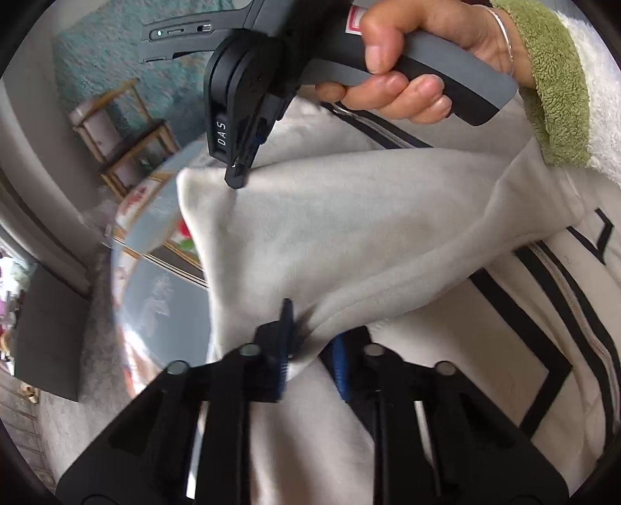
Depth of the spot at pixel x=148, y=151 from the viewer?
1286 mm
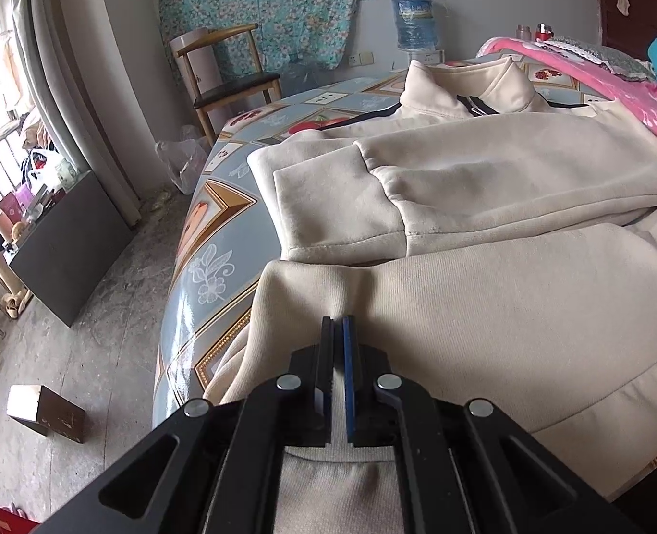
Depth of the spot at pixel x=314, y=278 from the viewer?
132 mm
